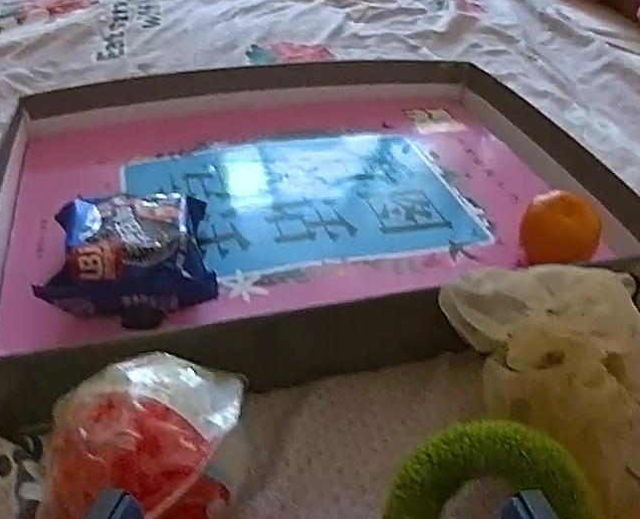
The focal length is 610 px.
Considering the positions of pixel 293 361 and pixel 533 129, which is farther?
pixel 533 129

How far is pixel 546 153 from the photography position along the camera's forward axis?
346 mm

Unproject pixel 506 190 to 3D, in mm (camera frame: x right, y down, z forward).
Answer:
(102, -40, 328)

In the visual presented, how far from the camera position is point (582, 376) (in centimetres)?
15.8

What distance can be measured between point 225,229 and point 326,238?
47 millimetres

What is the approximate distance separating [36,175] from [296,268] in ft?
0.540

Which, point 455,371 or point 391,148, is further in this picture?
point 391,148

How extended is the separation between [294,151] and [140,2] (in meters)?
0.331

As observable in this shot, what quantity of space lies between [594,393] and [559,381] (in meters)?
0.012

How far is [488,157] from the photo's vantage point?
0.358m

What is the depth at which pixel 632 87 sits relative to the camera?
1.662 ft

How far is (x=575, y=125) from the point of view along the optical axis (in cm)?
42.9

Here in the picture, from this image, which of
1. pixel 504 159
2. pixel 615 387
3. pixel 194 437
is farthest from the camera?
pixel 504 159

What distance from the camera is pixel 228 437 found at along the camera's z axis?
0.485 feet

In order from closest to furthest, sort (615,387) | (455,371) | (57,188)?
(615,387) < (455,371) < (57,188)

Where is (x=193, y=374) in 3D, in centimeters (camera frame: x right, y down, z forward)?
(-3.4, 3.0, 15.9)

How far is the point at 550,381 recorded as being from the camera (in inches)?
6.23

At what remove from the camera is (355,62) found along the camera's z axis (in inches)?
15.58

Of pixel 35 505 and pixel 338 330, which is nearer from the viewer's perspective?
pixel 35 505

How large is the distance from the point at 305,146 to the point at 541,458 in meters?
0.245

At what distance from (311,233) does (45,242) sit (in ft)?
0.409

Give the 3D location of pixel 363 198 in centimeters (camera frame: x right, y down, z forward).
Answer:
(2.2, -3.1, 30.9)

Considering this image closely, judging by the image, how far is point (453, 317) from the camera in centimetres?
18.9
